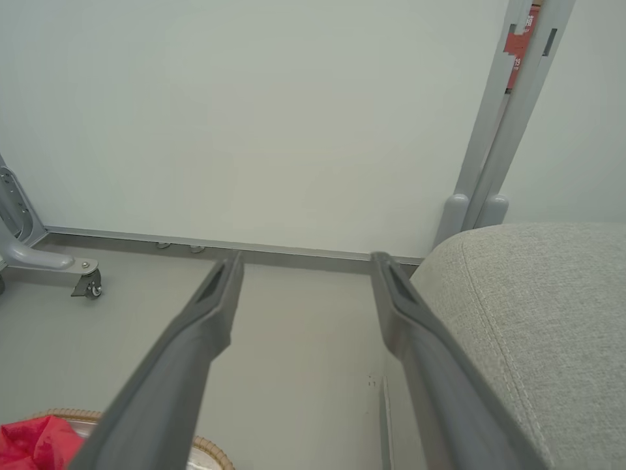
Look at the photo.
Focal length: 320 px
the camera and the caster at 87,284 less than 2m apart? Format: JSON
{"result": true}

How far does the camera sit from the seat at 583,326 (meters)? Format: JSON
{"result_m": 0.220}

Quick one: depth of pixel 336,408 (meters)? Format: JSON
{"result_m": 0.502}

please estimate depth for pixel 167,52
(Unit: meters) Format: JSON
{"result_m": 0.490}

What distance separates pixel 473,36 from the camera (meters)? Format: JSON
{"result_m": 0.447}

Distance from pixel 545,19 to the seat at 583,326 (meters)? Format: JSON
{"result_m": 0.430}

